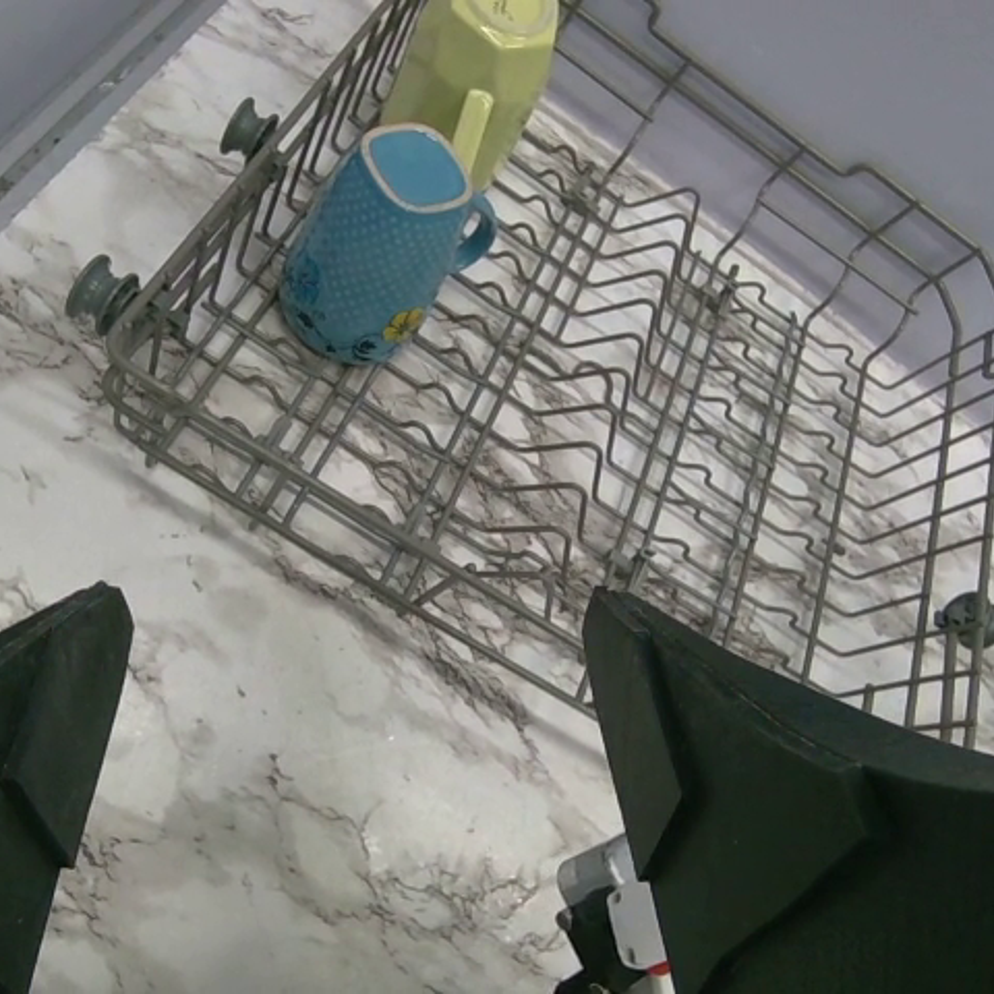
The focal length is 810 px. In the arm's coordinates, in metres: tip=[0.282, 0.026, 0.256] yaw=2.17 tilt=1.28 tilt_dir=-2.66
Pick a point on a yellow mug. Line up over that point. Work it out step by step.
Yellow mug: pixel (475, 71)
Spot straight below the gripper: (172, 741)
Offset right in the image ≈ 0.106 m
Offset up in the image ≈ 0.329 m
Image right, in the arm's axes = (cos(yaw), sin(yaw)) = (cos(2.17), sin(2.17)) = (-0.564, 0.826)
Image up, in the arm's axes = (-sin(yaw), cos(yaw)) = (-0.826, -0.564)
Move = offset right * image right + offset up * image up = 0.106 * (-0.564, 0.826) + 0.329 * (-0.826, -0.564) = (-0.332, -0.098) m
Goal = tip + move = (0.282, 0.026) + (-0.332, -0.098) = (-0.050, -0.072) m
Length of the move = sqrt((-0.332)^2 + (-0.098)^2) = 0.346 m
Lined up to begin with (within 0.02 m)? 0.346 >= 0.02, so no
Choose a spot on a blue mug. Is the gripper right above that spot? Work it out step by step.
Blue mug: pixel (373, 253)
Spot straight below the gripper: (172, 741)
Offset right in the image ≈ 0.056 m
Offset up in the image ≈ 0.209 m
Image right, in the arm's axes = (cos(yaw), sin(yaw)) = (cos(2.17), sin(2.17)) = (-0.564, 0.826)
Image up, in the arm's axes = (-sin(yaw), cos(yaw)) = (-0.826, -0.564)
Move = offset right * image right + offset up * image up = 0.056 * (-0.564, 0.826) + 0.209 * (-0.826, -0.564) = (-0.204, -0.072) m
Goal = tip + move = (0.282, 0.026) + (-0.204, -0.072) = (0.078, -0.046) m
Length of the move = sqrt((-0.204)^2 + (-0.072)^2) = 0.216 m
Lined up (within 0.02 m)? 0.216 >= 0.02, so no
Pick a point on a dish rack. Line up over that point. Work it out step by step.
Dish rack: pixel (645, 404)
Spot straight below the gripper: (172, 741)
Offset right in the image ≈ 0.274 m
Offset up in the image ≈ 0.217 m
Image right, in the arm's axes = (cos(yaw), sin(yaw)) = (cos(2.17), sin(2.17)) = (-0.564, 0.826)
Image up, in the arm's axes = (-sin(yaw), cos(yaw)) = (-0.826, -0.564)
Move = offset right * image right + offset up * image up = 0.274 * (-0.564, 0.826) + 0.217 * (-0.826, -0.564) = (-0.334, 0.104) m
Goal = tip + move = (0.282, 0.026) + (-0.334, 0.104) = (-0.052, 0.130) m
Length of the move = sqrt((-0.334)^2 + 0.104^2) = 0.350 m
Lined up to begin with (within 0.02 m)? 0.350 >= 0.02, so no
